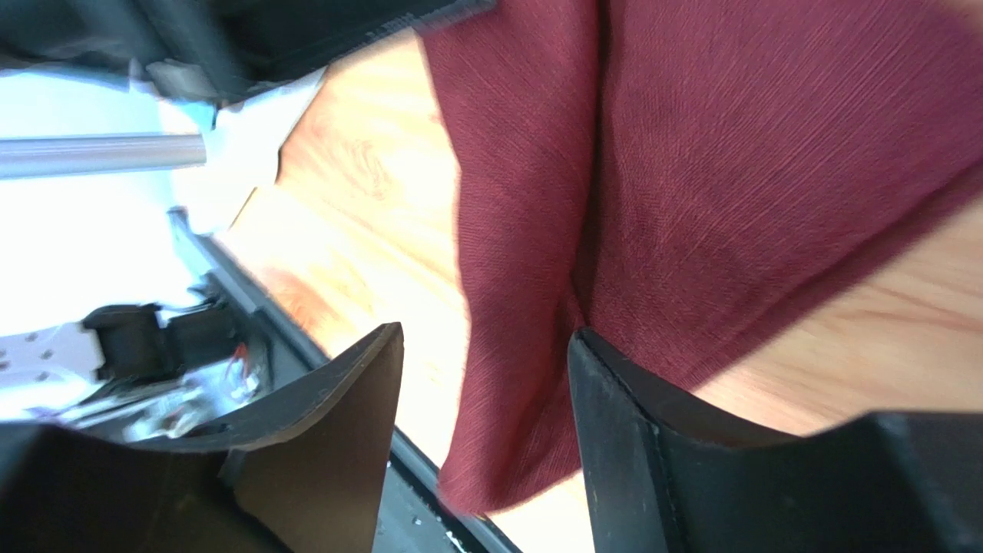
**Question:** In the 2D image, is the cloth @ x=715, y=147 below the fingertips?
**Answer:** no

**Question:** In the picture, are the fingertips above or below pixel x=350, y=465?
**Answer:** above

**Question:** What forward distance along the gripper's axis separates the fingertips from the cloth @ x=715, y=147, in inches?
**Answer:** 1.4 inches

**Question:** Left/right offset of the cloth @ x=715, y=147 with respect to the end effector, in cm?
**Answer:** 6.6 centimetres to the right

